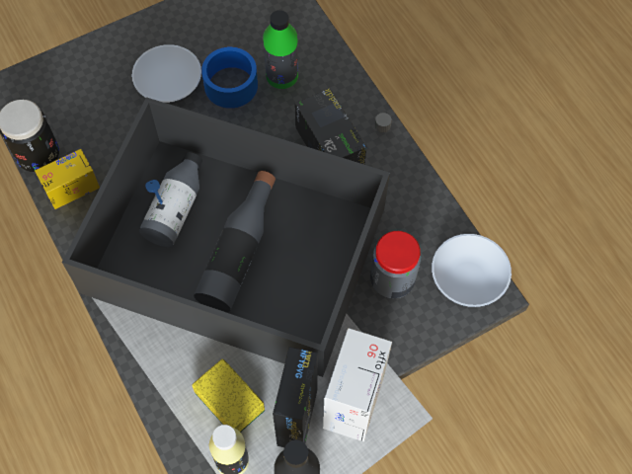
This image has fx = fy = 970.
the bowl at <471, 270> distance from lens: 1.52 metres
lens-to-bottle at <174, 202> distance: 1.50 metres
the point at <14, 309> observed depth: 2.15 metres
